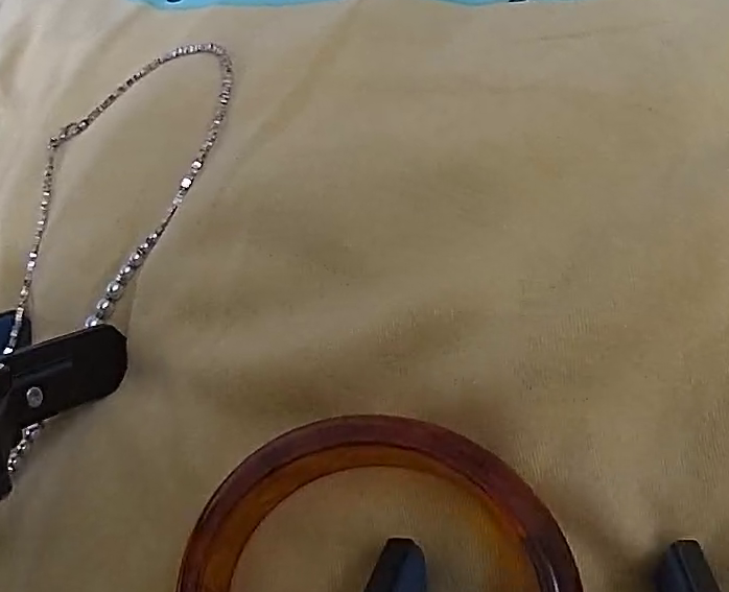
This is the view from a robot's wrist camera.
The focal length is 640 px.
The camera depth at the point at (x=1, y=399) is 129 mm.
In this image, the depth of the point at (x=259, y=582) is roughly 109 mm.
The estimated depth of the point at (x=6, y=377) from the camera is 132 mm.
In camera coordinates, the point at (x=355, y=339) has a depth of 129 mm.
From the point at (x=259, y=582) to the point at (x=59, y=175) it is 166 mm.
In camera coordinates, the point at (x=20, y=213) has a depth of 210 mm.
